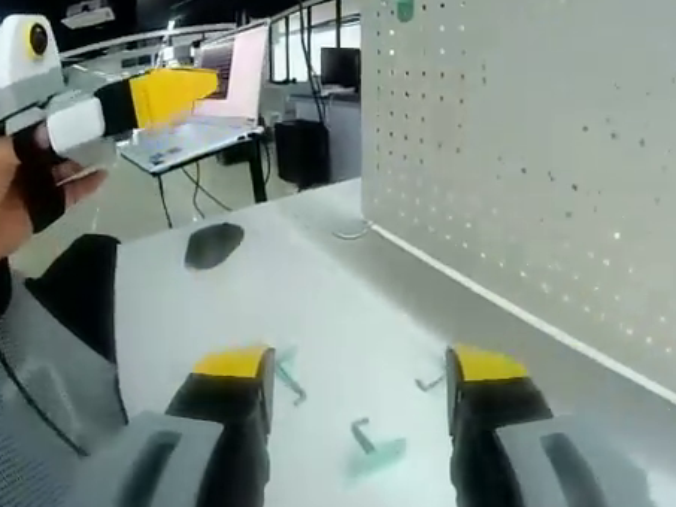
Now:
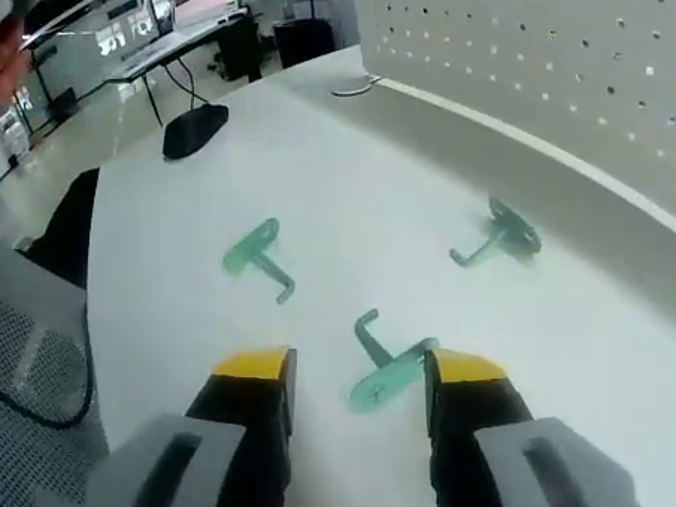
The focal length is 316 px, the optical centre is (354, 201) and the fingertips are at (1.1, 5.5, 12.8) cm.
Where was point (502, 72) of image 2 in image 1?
[473, 243]
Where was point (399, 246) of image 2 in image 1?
[383, 376]
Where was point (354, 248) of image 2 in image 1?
[350, 373]
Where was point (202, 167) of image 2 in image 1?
[218, 282]
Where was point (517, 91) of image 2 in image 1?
[483, 259]
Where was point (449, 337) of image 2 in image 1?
[417, 443]
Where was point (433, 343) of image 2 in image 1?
[404, 443]
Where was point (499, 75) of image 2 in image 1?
[471, 245]
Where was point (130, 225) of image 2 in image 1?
[157, 321]
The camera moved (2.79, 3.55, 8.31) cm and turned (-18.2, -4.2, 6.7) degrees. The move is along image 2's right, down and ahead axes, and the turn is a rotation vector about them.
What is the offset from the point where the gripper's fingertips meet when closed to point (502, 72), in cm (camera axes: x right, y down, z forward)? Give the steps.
Same point in image 1: (473, 243)
Lens distortion: too large to triangulate
Depth ≈ 22.9 cm
Right of the camera ≈ 12.4 cm
Down from the camera ≈ -10.9 cm
Offset = (right, down, depth) - fingertips = (12.4, -10.9, 22.9) - (1.1, 5.5, 12.8) = (11.3, -16.4, 10.1) cm
Would closing now pinch that exact spot? no
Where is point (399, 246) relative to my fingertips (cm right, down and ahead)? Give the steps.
Same point in image 1: (383, 376)
Lens distortion: too large to triangulate
Depth ≈ 18.6 cm
Right of the camera = (x - centre x) · depth / focal length = (399 - 354) · 18.6 / 316 = 2.6 cm
Down from the camera = (y - centre y) · depth / focal length = (246 - 201) · 18.6 / 316 = 2.6 cm
Offset = (right, down, depth) - fingertips = (2.6, 2.6, 18.6) - (1.1, 5.5, 12.8) = (1.5, -2.9, 5.8) cm
Would closing now pinch that exact spot? no
